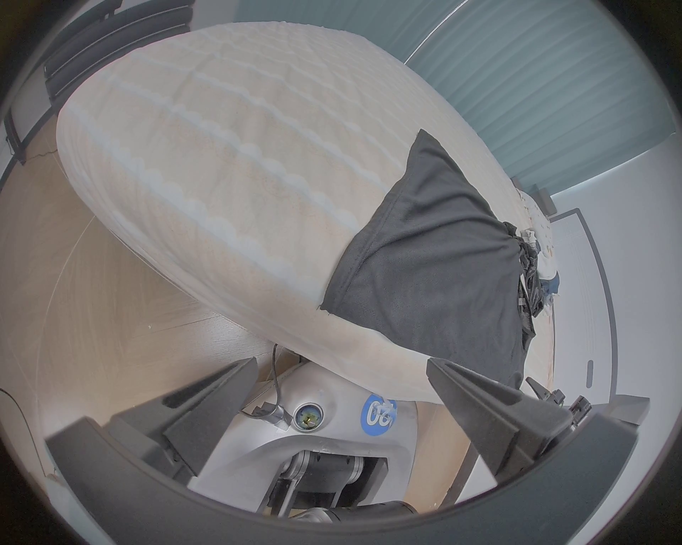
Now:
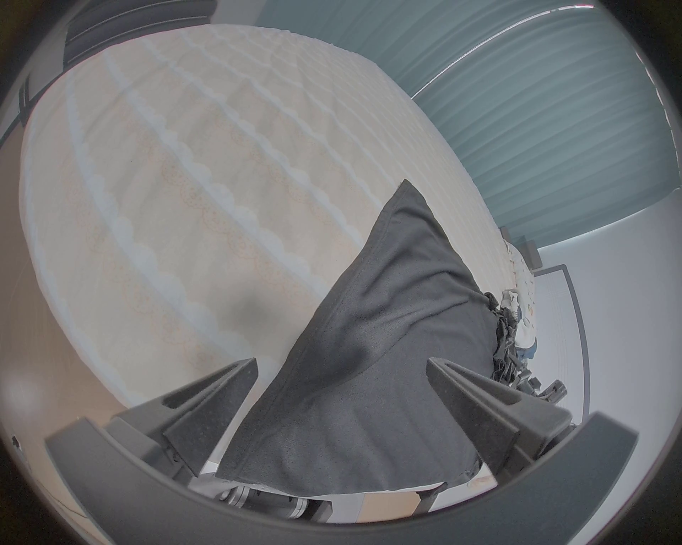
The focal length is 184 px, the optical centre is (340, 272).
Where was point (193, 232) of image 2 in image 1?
[304, 154]
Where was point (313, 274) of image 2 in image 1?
[382, 182]
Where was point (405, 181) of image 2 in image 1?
[421, 130]
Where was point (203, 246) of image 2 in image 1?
[312, 161]
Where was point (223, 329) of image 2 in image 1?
[339, 208]
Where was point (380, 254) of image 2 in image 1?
[418, 174]
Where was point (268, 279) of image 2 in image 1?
[357, 182]
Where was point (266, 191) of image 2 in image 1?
[338, 134]
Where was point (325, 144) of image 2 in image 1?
[360, 107]
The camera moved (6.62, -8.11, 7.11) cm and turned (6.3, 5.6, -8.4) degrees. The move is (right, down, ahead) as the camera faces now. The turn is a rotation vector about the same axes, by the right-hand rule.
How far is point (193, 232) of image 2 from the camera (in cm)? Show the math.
In image 1: (304, 154)
Lens distortion: too large to triangulate
Estimated depth ≈ 10.8 cm
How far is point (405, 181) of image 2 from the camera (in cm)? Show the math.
In image 1: (421, 130)
Lens distortion: too large to triangulate
Estimated depth ≈ 28.2 cm
